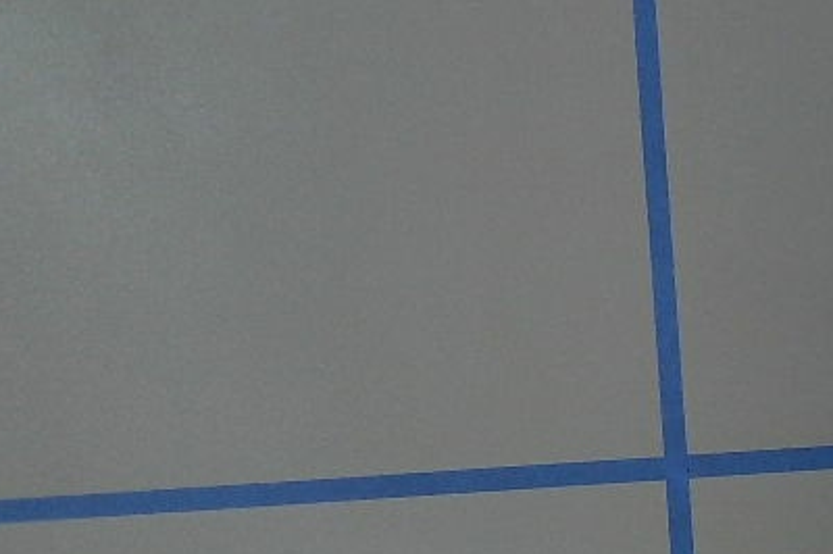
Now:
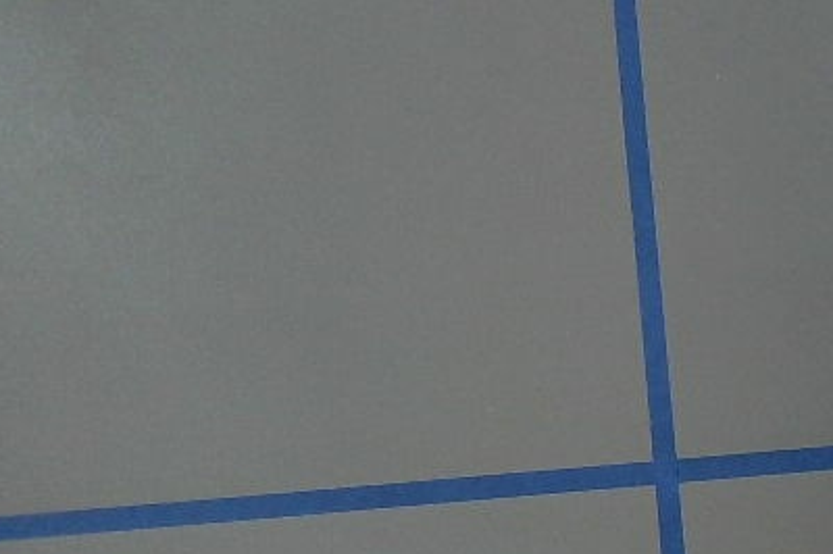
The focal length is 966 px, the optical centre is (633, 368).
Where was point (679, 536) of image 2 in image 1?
[688, 531]
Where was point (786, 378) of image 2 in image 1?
[798, 375]
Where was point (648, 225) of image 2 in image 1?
[663, 220]
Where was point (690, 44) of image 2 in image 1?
[709, 35]
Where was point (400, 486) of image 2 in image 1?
[413, 476]
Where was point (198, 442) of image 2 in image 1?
[216, 429]
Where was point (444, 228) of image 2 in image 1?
[459, 219]
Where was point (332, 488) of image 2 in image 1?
[346, 477]
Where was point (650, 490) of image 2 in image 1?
[661, 485]
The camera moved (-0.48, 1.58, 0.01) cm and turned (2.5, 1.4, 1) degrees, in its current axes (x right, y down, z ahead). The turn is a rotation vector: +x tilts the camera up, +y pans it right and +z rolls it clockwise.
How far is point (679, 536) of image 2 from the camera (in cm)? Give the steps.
Same point in image 1: (688, 531)
Lens distortion: small
With the camera's turn undone = (688, 531) rotated by (-2.5, -1.4, -1) degrees = (668, 574)
Shift in y = 574 − 536 = 38 px
Pixels from centre = 574 − 368 = 206 px
Depth = (focal length × move down − pixels from centre × move ahead) ÷ shift = (966 × 1.58 − 206 × 0.01) ÷ 38 = (1526.28 − 2.06) ÷ 38 = 1524.22 ÷ 38 = 40.1 cm
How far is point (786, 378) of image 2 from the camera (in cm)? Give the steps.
Same point in image 1: (798, 375)
Lens distortion: small
With the camera's turn undone = (798, 375) rotated by (-2.5, -1.4, -1) degrees = (774, 414)
Shift in y = 414 − 378 = 36 px
Pixels from centre = 414 − 368 = 46 px
Depth = (focal length × move down − pixels from centre × move ahead) ÷ shift = (966 × 1.58 − 46 × 0.01) ÷ 36 = (1526.28 − 0.46) ÷ 36 = 1525.82 ÷ 36 = 42.4 cm
